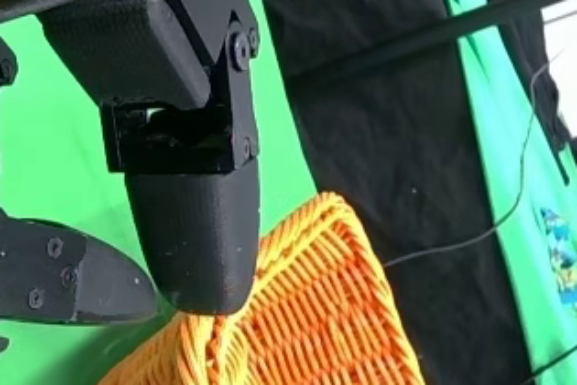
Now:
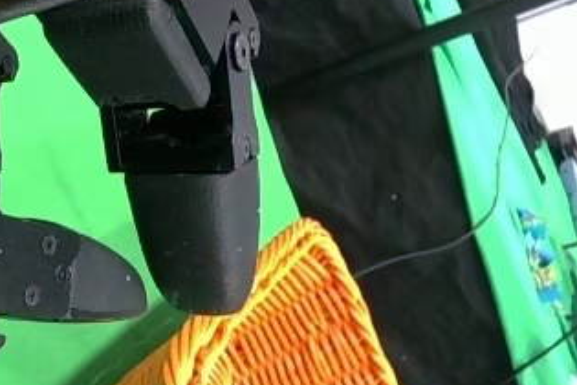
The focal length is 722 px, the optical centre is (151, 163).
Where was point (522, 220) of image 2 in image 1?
[545, 220]
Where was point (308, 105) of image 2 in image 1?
[329, 95]
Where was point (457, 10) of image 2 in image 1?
[483, 1]
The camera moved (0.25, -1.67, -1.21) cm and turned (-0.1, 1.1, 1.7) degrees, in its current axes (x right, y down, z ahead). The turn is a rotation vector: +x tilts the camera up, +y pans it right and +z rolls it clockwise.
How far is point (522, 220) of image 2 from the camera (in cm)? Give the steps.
In image 1: (545, 220)
Lens distortion: small
With the camera's turn undone = (545, 220) rotated by (0.1, -1.1, -1.7) degrees = (529, 207)
Disparity in y = 207 - 220 = -13 px
Pixels from centre = 207 - 163 = 44 px
Depth = (focal length × move down - pixels from centre × move ahead) / disparity = (722 × (-1.67) - 44 × (-1.21)) / (-13) = (-1205.74 - (-53.24)) / (-13) = -1152.5 / (-13) = 88.7 cm
